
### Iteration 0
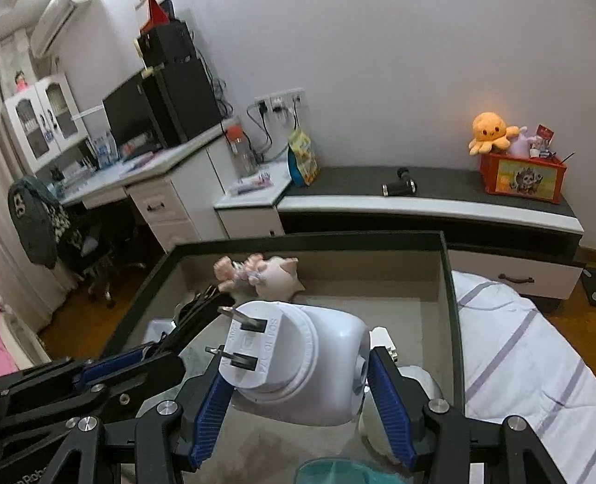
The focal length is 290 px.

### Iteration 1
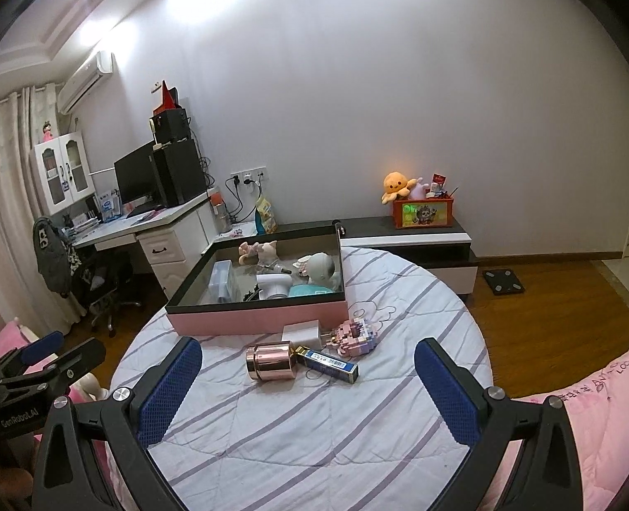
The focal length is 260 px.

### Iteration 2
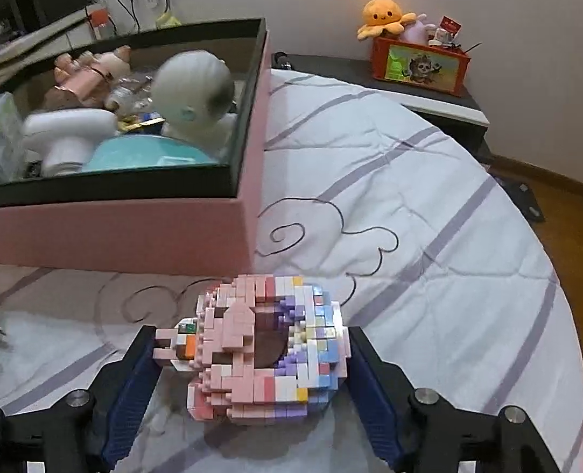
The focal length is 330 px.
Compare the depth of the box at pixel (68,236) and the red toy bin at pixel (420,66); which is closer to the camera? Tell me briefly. The box is closer.
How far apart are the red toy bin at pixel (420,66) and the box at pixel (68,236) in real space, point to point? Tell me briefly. Roughly 44.9 inches.
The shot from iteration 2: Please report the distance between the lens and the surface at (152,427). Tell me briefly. Maybe 3.9 inches.
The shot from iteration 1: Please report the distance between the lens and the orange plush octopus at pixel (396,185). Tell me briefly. Roughly 49.0 inches from the viewpoint.
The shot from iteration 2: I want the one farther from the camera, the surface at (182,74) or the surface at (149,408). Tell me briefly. The surface at (182,74) sits farther back.
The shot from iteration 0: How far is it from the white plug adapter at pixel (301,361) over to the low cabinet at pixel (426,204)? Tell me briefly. Looks like 36.5 inches.
